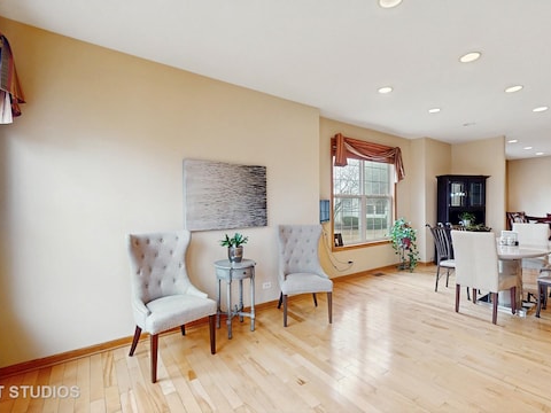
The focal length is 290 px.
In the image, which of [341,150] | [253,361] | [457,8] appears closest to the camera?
[457,8]

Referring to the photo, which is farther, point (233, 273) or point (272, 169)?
point (272, 169)

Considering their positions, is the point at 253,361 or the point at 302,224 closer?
the point at 253,361

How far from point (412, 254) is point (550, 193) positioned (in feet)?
18.2

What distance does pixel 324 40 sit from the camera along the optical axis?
93.1 inches

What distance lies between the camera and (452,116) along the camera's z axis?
14.1 ft

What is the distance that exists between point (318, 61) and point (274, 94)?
0.92 meters

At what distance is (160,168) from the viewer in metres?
2.79

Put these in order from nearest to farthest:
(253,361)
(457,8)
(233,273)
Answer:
(457,8) < (253,361) < (233,273)

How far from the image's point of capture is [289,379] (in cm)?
210

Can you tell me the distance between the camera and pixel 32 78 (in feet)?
7.48

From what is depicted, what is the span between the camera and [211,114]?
3.10 metres

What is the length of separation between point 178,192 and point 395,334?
2.51 meters

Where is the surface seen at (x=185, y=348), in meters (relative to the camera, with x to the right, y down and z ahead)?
(-0.79, 1.25, 2.59)

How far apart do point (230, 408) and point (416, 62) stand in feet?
10.4

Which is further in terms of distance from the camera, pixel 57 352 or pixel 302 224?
pixel 302 224

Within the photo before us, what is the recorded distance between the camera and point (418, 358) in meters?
2.33

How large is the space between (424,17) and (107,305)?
11.0 feet

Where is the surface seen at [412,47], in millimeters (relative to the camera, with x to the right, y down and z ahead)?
(1164, -1345, 2434)

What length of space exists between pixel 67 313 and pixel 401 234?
486 cm

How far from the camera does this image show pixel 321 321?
3080 mm

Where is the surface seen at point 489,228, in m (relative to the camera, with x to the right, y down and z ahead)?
(3.95, 0.41, 5.26)

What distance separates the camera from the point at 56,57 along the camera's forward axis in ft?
7.73
